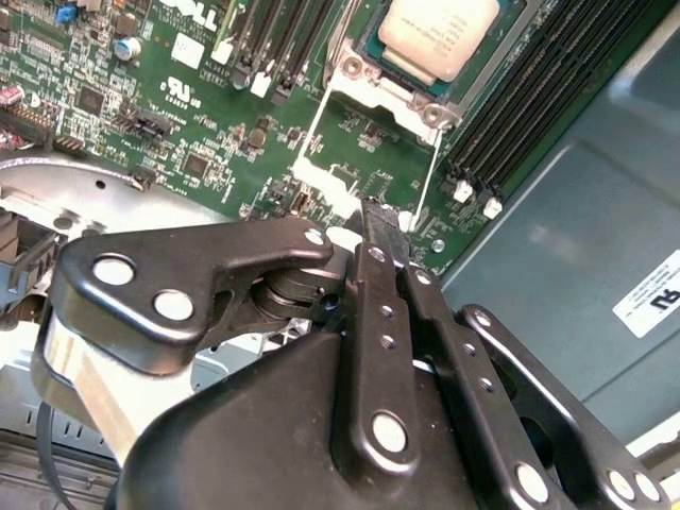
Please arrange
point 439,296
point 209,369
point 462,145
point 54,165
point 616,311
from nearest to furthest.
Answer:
point 439,296 < point 616,311 < point 209,369 < point 462,145 < point 54,165

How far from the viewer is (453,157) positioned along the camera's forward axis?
0.22m

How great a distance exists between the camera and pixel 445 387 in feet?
0.29

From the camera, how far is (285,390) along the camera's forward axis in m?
0.07

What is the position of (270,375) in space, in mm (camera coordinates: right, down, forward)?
(-11, 20, 69)

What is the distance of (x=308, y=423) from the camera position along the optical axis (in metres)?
0.07

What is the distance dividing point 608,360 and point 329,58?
17.1 cm

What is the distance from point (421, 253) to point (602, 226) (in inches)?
4.16

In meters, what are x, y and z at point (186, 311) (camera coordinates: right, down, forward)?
(-0.025, 0.010, 0.070)

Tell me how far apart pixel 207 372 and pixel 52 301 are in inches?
5.53

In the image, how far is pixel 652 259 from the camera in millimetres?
150

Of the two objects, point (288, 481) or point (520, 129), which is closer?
point (288, 481)

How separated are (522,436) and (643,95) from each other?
0.614 ft

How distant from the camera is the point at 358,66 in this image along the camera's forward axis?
196 mm

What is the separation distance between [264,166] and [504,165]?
131mm

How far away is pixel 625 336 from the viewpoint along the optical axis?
147 mm

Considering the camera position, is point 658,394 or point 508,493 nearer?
point 508,493

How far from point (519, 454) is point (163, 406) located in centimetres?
5.9

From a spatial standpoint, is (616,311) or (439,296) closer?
(439,296)

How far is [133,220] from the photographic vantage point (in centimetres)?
26.4

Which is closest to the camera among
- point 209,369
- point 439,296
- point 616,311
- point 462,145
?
point 439,296

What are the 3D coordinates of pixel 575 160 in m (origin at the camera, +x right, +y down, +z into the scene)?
(0.118, -0.046, 0.208)

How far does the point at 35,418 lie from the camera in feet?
0.72
